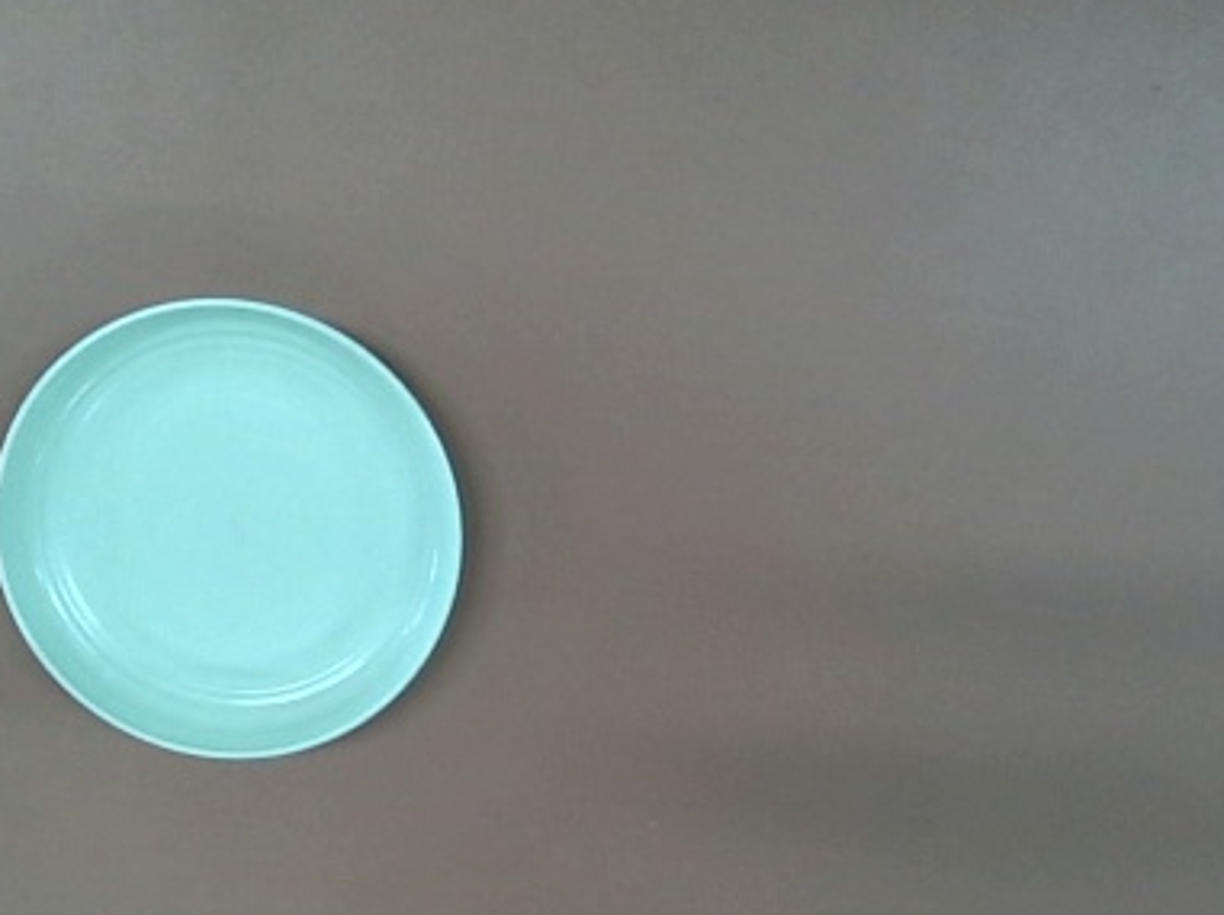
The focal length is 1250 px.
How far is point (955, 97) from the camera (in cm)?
49.9
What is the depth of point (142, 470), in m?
0.54
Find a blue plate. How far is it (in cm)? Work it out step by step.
Pixel: (223, 496)
Edge pixels: (226, 300), (226, 756)
Size in the image = 756 - 300 = 456 px
Real size ~ 20.0 cm
Distance from the camera = focal length * real size / size in the image = 1250 * 20.0 / 456 = 54.8 cm
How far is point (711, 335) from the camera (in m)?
0.53
